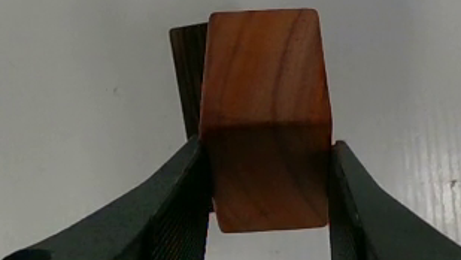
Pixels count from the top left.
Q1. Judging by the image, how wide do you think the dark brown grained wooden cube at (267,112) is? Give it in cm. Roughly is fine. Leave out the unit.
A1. 3

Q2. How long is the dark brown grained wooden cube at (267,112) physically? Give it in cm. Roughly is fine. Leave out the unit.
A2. 6

